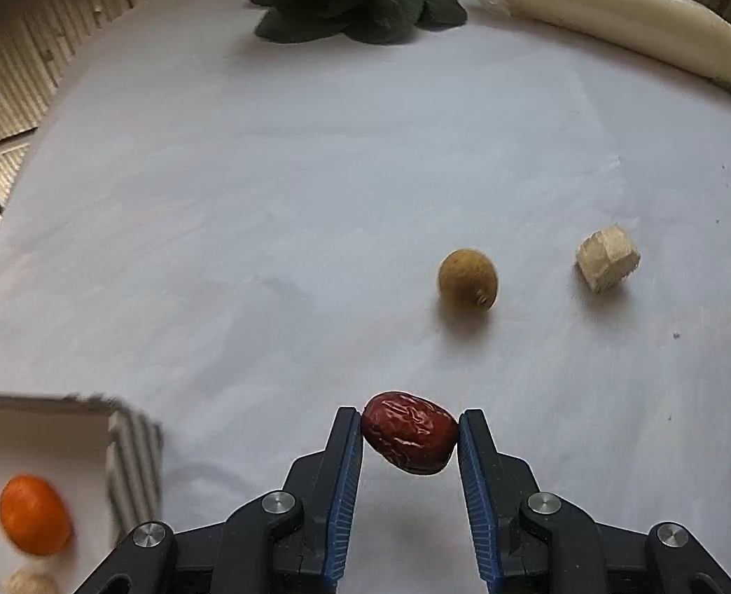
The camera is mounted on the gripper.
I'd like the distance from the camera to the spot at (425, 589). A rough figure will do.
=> 5 inches
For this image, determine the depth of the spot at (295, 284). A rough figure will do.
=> 7 inches
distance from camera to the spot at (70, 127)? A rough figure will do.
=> 10 inches
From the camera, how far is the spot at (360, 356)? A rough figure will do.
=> 6 inches
